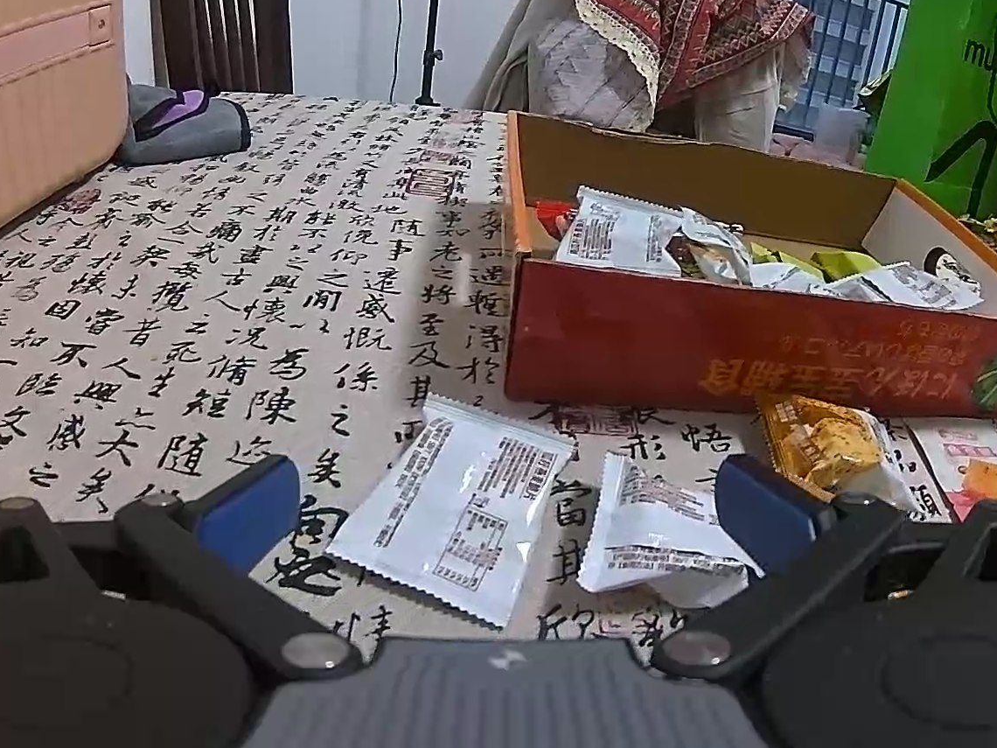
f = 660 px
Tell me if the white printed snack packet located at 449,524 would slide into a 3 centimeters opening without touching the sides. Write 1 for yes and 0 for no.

0

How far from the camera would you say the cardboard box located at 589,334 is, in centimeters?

27.0 centimeters.

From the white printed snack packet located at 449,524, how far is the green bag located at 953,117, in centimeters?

63.5 centimeters.

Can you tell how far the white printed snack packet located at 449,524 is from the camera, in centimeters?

21.6 centimeters.

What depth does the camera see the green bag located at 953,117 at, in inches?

21.3 inches.

